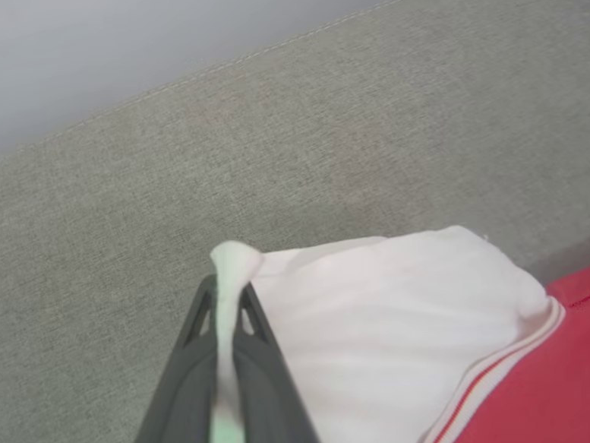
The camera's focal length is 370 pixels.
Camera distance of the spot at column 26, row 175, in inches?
7.5
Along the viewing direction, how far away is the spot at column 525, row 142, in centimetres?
23.5
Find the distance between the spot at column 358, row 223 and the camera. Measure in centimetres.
20.4
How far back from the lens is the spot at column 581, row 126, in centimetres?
24.5
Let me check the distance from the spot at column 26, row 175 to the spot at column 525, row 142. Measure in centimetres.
28.6
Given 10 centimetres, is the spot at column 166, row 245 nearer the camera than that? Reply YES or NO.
NO
